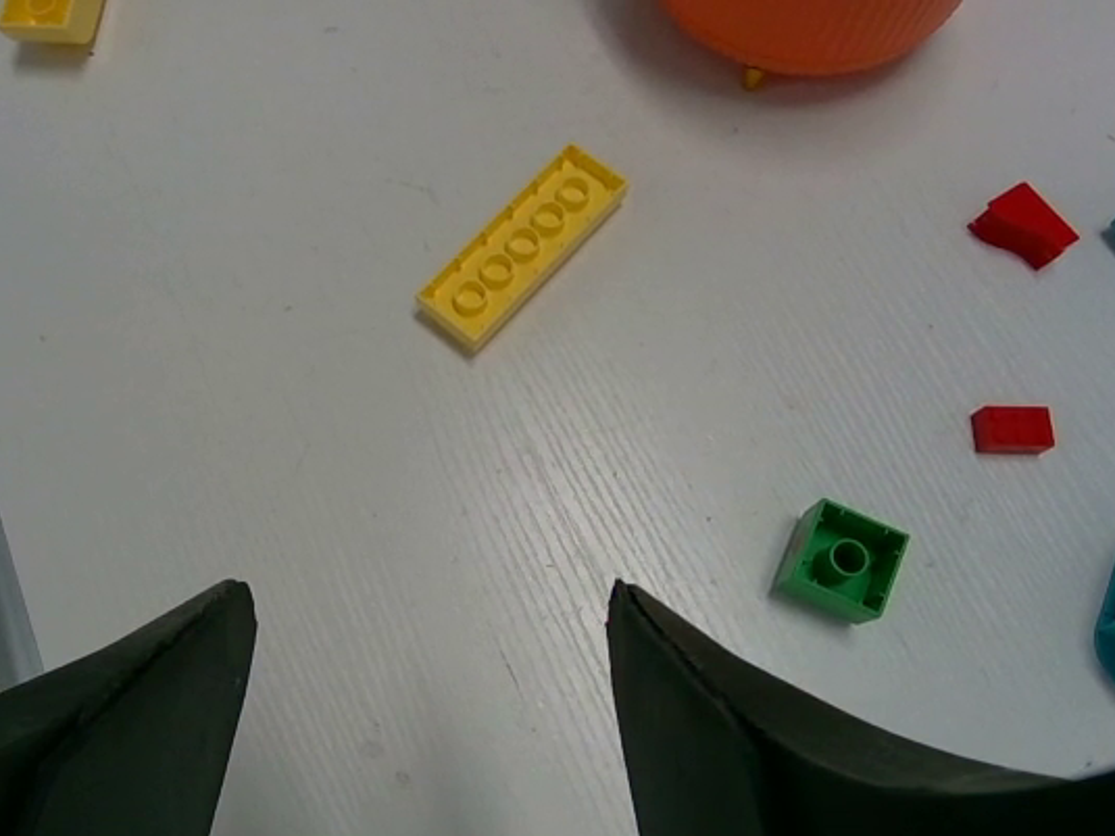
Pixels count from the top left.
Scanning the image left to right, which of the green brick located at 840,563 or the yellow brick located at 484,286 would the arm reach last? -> the green brick
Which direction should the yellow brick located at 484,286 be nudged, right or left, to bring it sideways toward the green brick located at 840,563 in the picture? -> right
